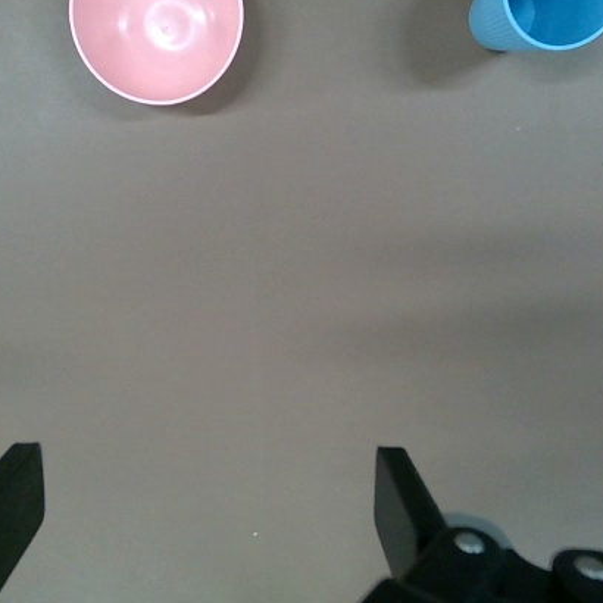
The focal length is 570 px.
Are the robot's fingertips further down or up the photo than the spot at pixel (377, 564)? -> Up.
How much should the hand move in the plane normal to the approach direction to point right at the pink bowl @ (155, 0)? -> 6.7 cm left; 23.2 cm up.
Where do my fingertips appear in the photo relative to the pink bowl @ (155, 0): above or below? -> Below.
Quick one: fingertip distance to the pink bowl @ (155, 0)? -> 41.7 cm.
